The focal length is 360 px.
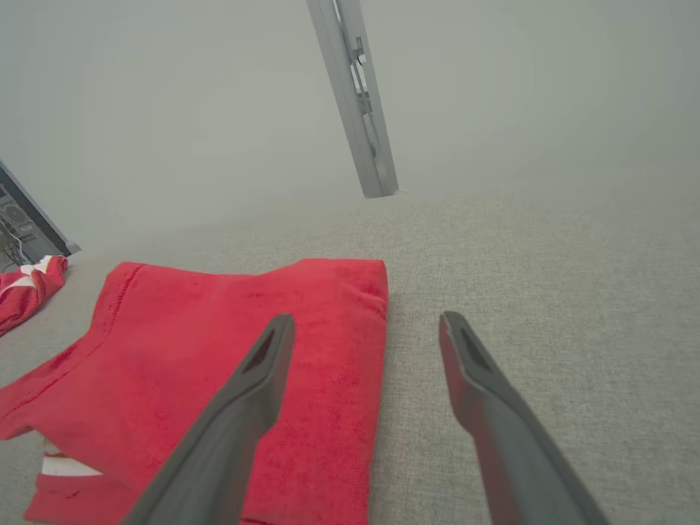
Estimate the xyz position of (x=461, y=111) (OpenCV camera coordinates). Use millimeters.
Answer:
(180, -243, 592)

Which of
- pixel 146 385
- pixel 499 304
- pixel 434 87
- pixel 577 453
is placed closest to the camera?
pixel 577 453

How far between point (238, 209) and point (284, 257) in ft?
1.81

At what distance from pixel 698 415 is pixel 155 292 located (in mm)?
300

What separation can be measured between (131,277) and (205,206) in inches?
25.71

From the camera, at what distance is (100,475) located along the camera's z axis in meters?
0.18

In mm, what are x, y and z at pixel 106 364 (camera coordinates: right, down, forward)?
(-144, 60, 210)

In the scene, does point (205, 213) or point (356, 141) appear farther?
point (205, 213)

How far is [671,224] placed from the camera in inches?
9.09

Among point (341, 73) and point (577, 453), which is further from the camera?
point (341, 73)

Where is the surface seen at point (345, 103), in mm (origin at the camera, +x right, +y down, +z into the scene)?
(-8, -270, 637)

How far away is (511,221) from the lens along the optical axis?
0.29 m

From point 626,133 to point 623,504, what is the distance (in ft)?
1.94

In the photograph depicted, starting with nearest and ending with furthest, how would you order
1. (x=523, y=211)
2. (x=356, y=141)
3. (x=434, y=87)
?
1. (x=523, y=211)
2. (x=434, y=87)
3. (x=356, y=141)

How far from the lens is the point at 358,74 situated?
0.61 meters

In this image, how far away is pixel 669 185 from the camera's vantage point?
272mm

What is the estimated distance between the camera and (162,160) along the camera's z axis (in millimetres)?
820

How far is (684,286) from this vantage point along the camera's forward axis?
186 millimetres

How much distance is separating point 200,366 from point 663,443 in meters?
0.21

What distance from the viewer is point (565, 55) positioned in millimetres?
504

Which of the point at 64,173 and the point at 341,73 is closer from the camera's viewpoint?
the point at 341,73

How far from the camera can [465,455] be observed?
0.15 metres

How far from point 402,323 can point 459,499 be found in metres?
0.10
